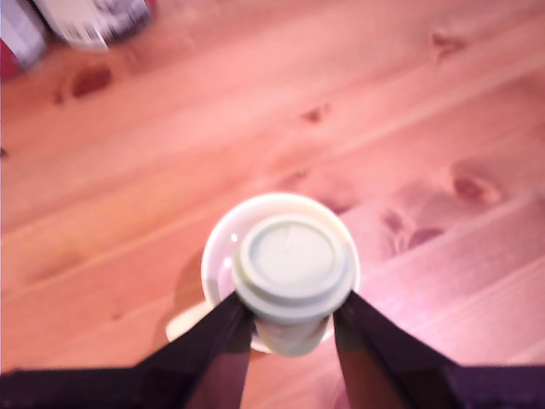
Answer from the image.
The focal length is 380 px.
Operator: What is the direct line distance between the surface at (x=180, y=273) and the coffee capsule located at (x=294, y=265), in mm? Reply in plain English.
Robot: That's roughly 197 mm.
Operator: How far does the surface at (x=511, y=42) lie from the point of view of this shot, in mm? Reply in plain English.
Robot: I'd estimate 371 mm.
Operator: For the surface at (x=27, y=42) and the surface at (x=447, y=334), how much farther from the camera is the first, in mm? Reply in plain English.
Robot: My estimate is 66 mm.
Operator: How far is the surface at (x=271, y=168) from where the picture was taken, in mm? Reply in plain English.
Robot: I'd estimate 314 mm.
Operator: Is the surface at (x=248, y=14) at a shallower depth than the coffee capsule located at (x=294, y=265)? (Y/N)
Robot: N
